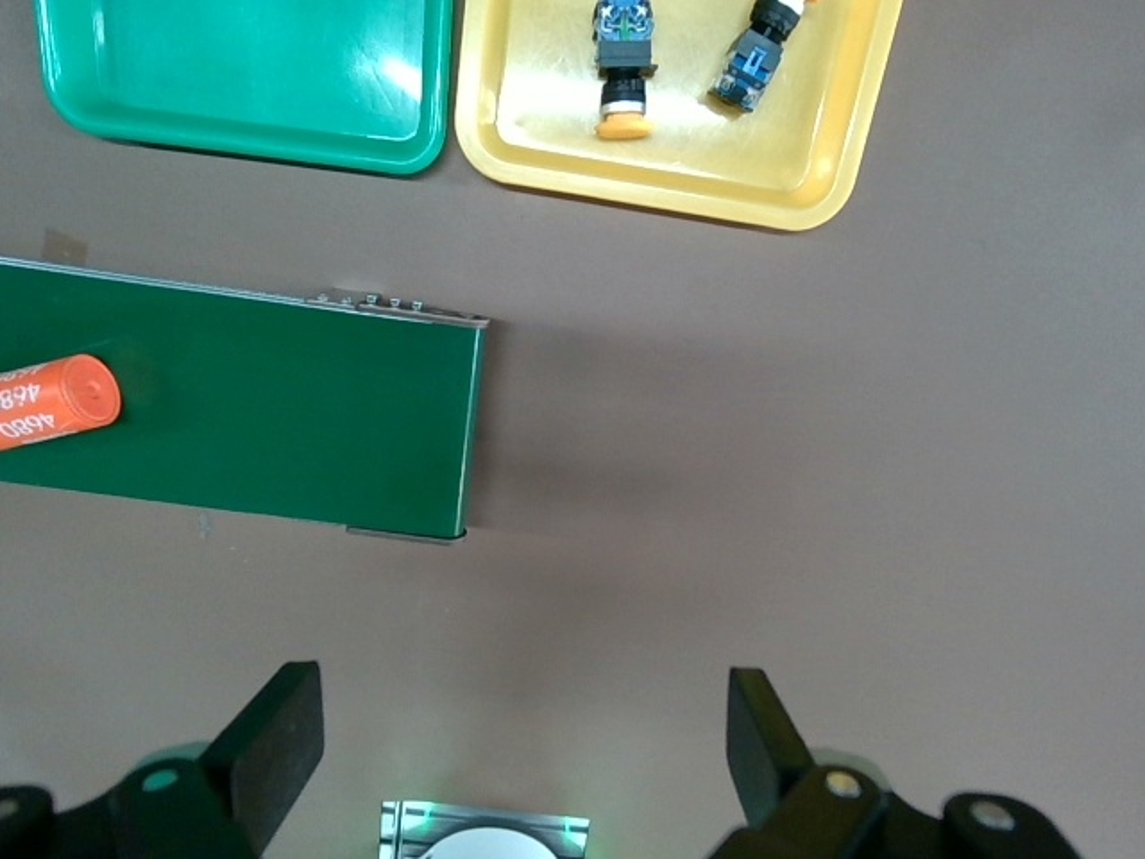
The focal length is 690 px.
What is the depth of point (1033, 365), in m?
0.523
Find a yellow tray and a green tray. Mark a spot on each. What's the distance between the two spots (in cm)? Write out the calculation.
Yellow tray: pixel (777, 165), depth ≈ 47.6 cm
Green tray: pixel (335, 85), depth ≈ 45.6 cm
Gap in the image plane ≈ 30.3 cm
Depth gap = 47.6 − 45.6 = 2.0 cm
Distance = √(gap in the image plane² + depth gap²) = √(30.3² + 2.0²) = 30.4 cm
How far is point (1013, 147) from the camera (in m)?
0.475
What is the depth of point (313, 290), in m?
0.499
